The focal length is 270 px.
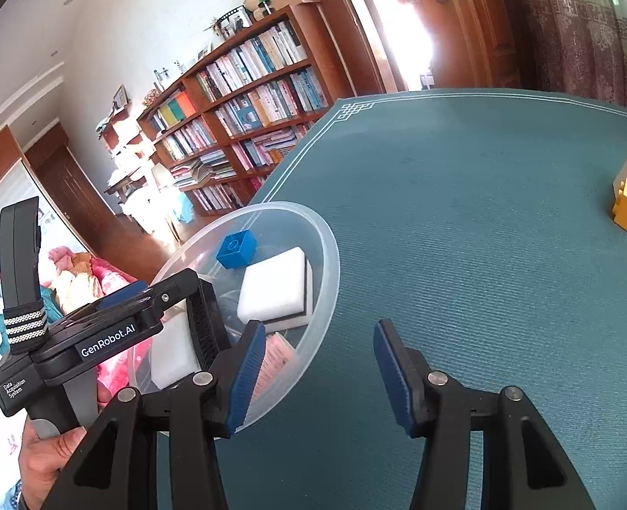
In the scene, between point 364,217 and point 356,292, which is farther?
point 364,217

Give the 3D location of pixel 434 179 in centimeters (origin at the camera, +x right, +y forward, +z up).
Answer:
(10.5, 21.1, 6.7)

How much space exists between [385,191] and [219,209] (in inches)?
71.44

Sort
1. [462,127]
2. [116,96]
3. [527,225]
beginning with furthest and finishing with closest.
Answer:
1. [116,96]
2. [462,127]
3. [527,225]

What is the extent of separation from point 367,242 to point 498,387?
13.1 centimetres

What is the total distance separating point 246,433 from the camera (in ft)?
0.42

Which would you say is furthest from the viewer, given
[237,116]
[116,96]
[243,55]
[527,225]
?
[116,96]

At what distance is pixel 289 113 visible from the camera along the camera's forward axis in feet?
3.59

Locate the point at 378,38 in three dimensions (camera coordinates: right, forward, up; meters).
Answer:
(0.288, 0.901, 0.988)

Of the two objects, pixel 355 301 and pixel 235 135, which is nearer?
pixel 355 301

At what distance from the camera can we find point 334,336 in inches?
5.99

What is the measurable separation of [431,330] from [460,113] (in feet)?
1.01

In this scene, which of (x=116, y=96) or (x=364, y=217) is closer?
(x=364, y=217)

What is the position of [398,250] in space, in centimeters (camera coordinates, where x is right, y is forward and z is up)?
(5.7, 17.5, 0.3)

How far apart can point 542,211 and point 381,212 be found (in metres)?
0.13

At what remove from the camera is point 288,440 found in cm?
11.9

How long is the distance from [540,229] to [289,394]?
195mm

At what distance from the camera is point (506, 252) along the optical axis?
13.6cm

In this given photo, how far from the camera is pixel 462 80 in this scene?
41.8 centimetres

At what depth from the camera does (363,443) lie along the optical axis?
0.334 ft

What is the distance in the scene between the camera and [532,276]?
0.12m

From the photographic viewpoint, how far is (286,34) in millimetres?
804

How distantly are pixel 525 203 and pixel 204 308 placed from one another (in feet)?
0.83
